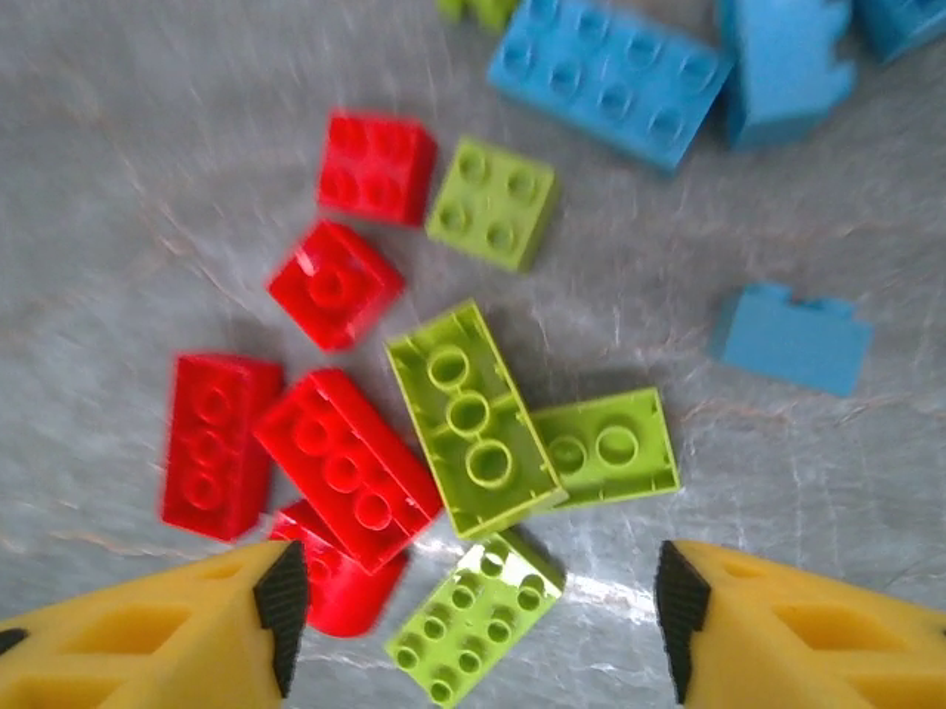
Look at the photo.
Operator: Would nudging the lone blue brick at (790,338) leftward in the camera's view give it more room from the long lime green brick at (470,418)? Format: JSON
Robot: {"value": "no"}
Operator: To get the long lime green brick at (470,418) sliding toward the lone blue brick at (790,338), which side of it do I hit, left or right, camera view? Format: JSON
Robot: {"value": "left"}
